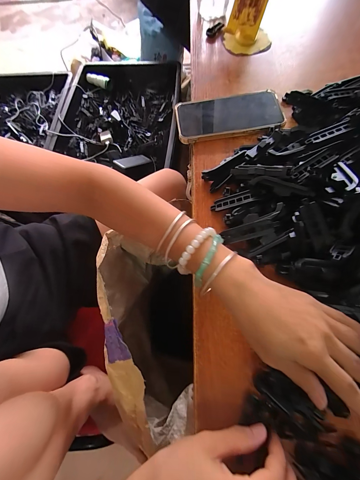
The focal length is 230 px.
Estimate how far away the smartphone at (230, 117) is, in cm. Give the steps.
Edge pixels: (176, 125), (281, 109)
Actual span parallel to the image plane: about 17.2 cm
Apparent span = sqrt((281 - 176)^2 + (125 - 109)^2) = 106 px
Depth = focal length * actual span / apparent span = 230 * 17.2 / 106 = 37.3 cm
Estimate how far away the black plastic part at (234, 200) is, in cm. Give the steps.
Edge pixels: (210, 209), (253, 195)
Actual span parallel to the image plane: about 6.0 cm
Apparent span = sqrt((253 - 210)^2 + (209 - 195)^2) = 45 px
Depth = focal length * actual span / apparent span = 230 * 6.0 / 45 = 30.7 cm
